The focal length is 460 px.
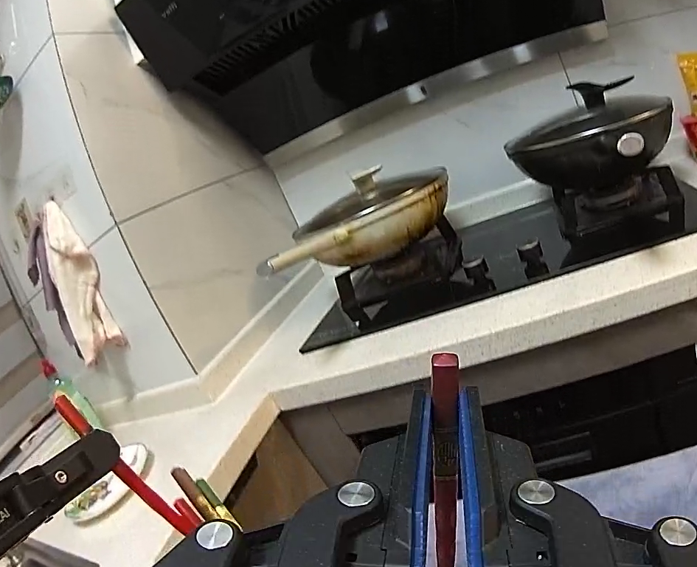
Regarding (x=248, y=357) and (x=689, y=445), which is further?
(x=248, y=357)

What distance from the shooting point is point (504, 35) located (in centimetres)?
83.2

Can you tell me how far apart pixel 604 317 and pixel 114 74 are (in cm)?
95.9

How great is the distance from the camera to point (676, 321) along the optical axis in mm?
483

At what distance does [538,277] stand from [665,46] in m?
0.73

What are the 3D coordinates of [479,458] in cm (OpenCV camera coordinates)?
(2.5, 3.5, 8.3)

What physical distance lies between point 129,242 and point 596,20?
1023 mm

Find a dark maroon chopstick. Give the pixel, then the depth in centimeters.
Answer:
[445,401], 10.6 centimeters

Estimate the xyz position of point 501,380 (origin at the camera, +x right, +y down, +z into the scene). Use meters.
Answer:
(0.208, 0.135, 0.597)

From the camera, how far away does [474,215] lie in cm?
106.0

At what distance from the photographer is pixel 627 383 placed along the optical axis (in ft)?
1.78

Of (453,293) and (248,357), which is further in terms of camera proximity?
(248,357)

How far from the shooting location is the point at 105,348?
2.808 feet

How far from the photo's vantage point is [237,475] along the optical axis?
60.0 centimetres

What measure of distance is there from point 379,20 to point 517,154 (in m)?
0.43

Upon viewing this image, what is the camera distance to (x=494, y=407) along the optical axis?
62.4 cm

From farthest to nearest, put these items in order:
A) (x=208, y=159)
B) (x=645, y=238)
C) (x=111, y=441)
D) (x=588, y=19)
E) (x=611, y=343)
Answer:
(x=208, y=159) > (x=588, y=19) > (x=645, y=238) > (x=611, y=343) > (x=111, y=441)

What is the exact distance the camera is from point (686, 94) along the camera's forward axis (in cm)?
79.6
